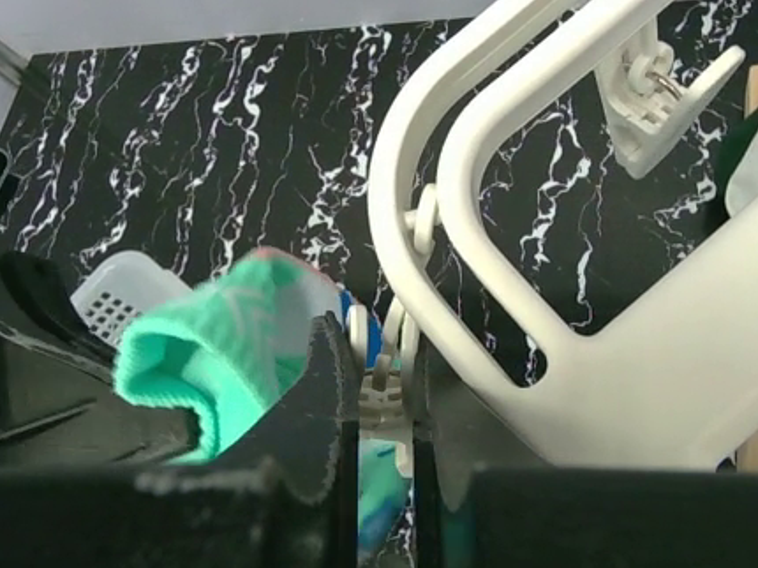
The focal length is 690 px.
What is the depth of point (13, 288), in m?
0.250
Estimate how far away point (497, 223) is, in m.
0.633
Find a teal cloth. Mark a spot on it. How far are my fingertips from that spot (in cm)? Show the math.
Where the fingertips would meet: at (390, 344), depth: about 14.9 cm
Teal cloth: at (201, 353), depth: about 18.1 cm
Ahead = object depth - fingertip depth = 18.1 - 14.9 = 3.2 cm
Right of the fingertips: about -5.0 cm
Down from the fingertips: about 0.7 cm
Straight-line distance = sqrt(ahead^2 + right^2 + down^2) = sqrt(3.2^2 + (-5.0)^2 + 0.7^2) = 6.0 cm
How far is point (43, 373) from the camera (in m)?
0.213
